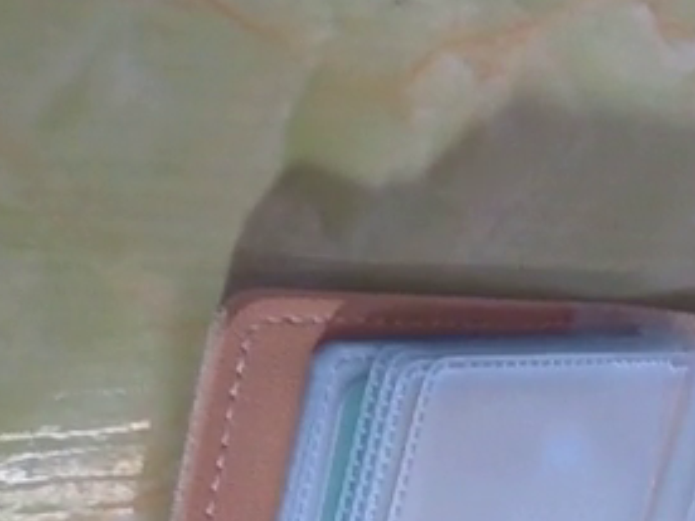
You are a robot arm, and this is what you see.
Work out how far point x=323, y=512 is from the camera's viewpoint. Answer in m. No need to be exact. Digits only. 0.12
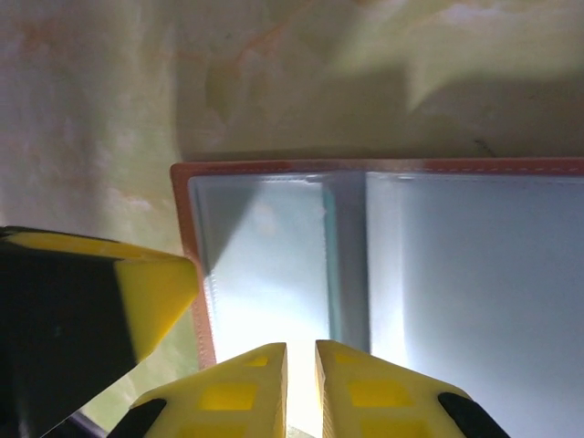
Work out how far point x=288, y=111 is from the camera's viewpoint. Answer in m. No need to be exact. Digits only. 0.12
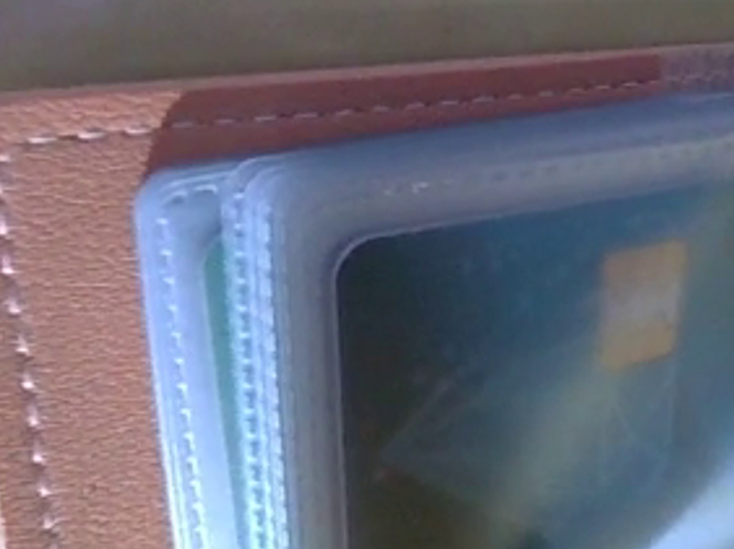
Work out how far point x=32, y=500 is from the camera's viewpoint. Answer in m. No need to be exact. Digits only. 0.08
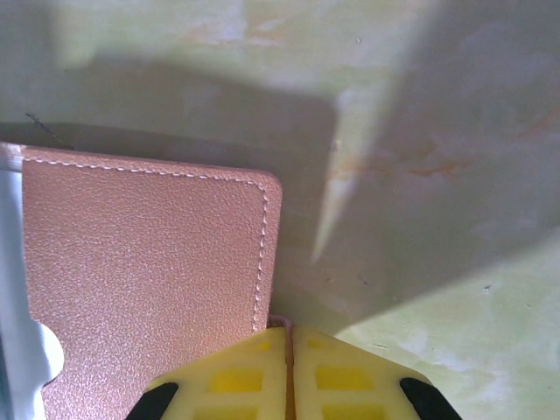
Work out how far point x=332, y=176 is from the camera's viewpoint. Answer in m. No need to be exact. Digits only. 0.08
